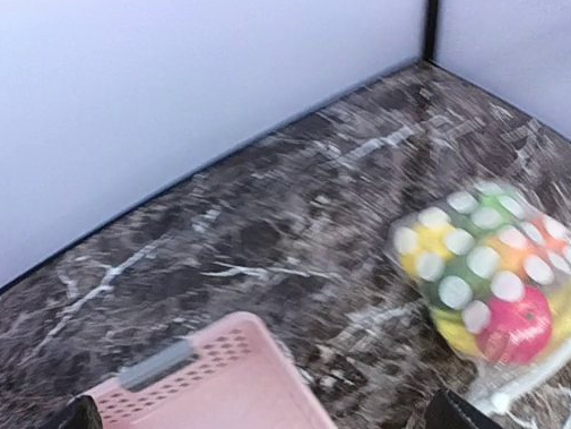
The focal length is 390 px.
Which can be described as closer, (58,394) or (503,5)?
(58,394)

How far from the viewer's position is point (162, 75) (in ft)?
1.646

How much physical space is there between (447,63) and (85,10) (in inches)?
30.17

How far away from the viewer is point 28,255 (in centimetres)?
51.4

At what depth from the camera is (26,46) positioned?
35.9 cm

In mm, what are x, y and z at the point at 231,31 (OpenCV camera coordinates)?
(-77, -270, 526)

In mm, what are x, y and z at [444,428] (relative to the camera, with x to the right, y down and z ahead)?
(41, 54, 83)

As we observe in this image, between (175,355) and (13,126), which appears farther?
(13,126)

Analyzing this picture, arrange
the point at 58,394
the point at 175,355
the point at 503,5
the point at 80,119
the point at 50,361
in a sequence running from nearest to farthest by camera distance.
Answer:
the point at 175,355, the point at 58,394, the point at 50,361, the point at 80,119, the point at 503,5

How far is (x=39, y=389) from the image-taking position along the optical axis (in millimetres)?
381

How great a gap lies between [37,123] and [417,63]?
744 mm

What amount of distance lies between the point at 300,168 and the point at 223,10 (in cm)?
26.3

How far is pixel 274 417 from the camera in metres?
0.355

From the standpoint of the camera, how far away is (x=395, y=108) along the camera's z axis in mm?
676

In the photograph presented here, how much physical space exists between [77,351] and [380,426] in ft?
1.201

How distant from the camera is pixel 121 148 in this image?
0.527m

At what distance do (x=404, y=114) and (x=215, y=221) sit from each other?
0.382 m

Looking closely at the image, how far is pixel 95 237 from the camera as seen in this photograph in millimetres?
540

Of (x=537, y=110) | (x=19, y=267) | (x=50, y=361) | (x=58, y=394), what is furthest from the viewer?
(x=537, y=110)

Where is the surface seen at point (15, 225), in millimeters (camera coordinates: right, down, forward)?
(-396, 17, 474)

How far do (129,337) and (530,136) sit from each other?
714mm

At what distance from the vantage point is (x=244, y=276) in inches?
18.67

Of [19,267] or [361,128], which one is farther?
[361,128]
